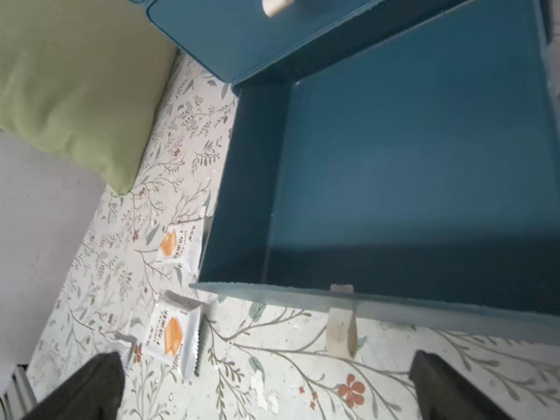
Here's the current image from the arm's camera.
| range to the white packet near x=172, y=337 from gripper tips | 21 cm |
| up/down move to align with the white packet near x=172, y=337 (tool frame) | down 14 cm |
